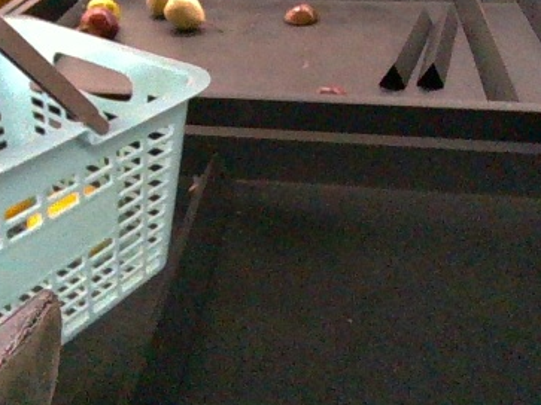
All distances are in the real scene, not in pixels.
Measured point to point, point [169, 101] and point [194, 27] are 80.6 cm apart.
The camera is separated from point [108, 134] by 38.0 cm.
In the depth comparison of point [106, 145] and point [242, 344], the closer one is point [106, 145].
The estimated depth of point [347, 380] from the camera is 58.4 cm.
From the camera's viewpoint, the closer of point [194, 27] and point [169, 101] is point [169, 101].
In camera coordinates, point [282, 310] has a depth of 65.2 cm.
